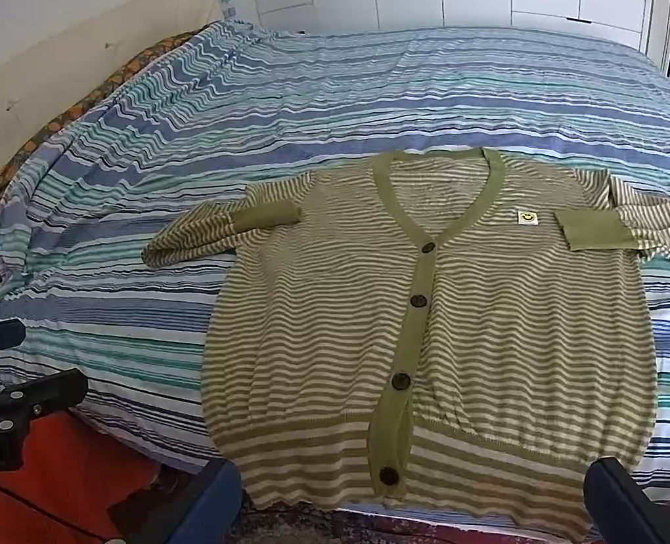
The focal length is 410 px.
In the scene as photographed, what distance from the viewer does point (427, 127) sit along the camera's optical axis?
2.251 feet

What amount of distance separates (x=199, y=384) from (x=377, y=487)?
0.20m

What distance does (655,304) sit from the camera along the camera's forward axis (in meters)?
0.31

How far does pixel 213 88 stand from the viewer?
3.871 ft

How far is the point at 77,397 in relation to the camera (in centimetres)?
17.6

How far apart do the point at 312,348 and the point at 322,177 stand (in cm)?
34.3

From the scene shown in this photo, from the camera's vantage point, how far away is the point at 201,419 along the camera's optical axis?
0.36 metres

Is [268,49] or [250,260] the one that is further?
[268,49]

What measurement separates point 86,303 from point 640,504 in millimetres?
660

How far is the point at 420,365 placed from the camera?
12.60 inches

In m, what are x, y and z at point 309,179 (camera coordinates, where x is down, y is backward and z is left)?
(-0.147, -0.630, 0.043)

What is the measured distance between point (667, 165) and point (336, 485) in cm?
69.8

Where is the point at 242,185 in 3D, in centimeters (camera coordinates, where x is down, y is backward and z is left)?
(-15.4, -68.8, 16.5)

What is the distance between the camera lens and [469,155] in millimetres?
578

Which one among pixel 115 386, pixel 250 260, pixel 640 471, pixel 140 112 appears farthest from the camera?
pixel 140 112

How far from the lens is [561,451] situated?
238 millimetres

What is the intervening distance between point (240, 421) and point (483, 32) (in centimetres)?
158.1

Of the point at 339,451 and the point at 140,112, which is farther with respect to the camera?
the point at 140,112

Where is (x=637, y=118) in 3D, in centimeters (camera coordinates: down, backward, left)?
(-36.5, -63.8, -60.6)

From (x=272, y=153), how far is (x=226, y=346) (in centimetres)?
46.5

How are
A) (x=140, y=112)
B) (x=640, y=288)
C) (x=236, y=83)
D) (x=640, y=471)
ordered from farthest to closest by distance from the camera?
1. (x=236, y=83)
2. (x=140, y=112)
3. (x=640, y=288)
4. (x=640, y=471)

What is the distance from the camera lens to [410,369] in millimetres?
320
